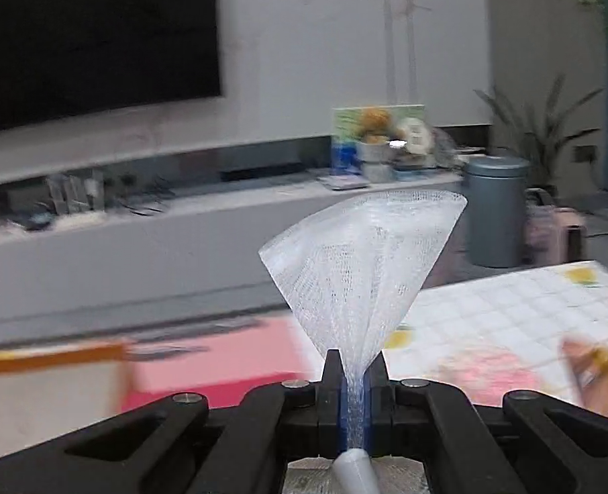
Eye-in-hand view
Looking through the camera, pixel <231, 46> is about 176.8 centimetres away.
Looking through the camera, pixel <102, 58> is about 160.2 centimetres away.
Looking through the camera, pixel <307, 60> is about 184.1 centimetres away.
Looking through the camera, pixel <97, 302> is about 169.7 centimetres away.
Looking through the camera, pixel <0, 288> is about 160.6 centimetres away.
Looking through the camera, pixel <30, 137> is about 170.4 centimetres away.
